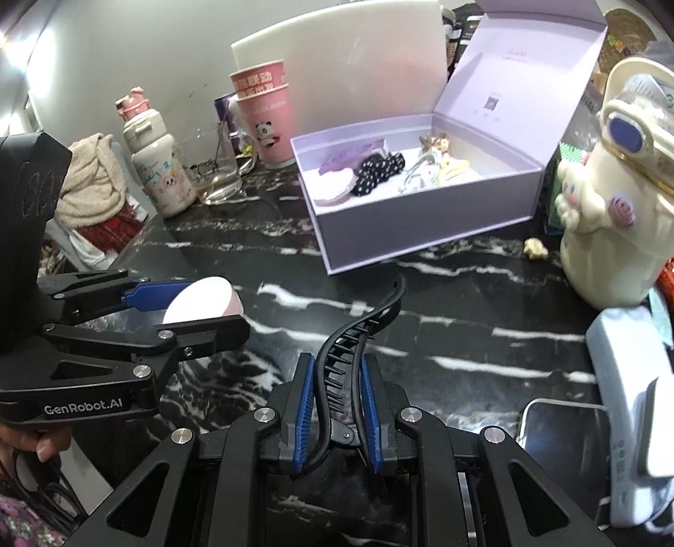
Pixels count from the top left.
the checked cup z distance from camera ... no checked cup in this image
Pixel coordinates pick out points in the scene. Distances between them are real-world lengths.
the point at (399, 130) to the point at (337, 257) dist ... 10.4 inches
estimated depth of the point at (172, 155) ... 13.3 inches
